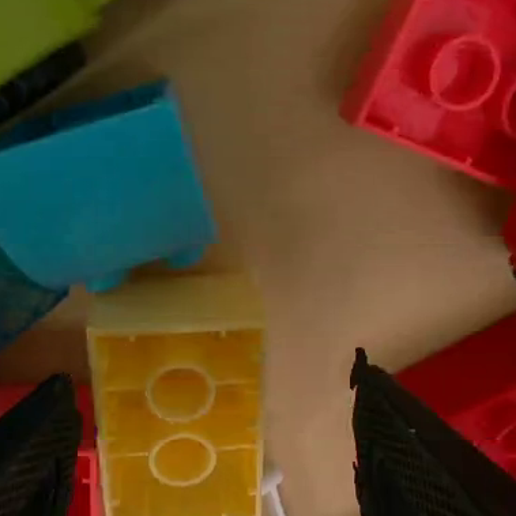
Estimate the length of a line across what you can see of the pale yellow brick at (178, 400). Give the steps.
True span ≈ 3.1 cm
Edges: (95, 402), (261, 400)
Span in the image = sqrt((261 - 95)^2 + (402 - 400)^2) = 166 px
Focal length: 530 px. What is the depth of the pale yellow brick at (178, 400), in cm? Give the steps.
Distance = focal length * true span / span in the image = 530 * 3.1 / 166 = 9.9 cm
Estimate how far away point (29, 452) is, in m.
0.07
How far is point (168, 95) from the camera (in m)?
0.08
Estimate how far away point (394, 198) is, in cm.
11.4
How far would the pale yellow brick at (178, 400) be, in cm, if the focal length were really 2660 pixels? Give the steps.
Distance = focal length * true span / span in the image = 2660 * 3.1 / 166 = 49.7 cm
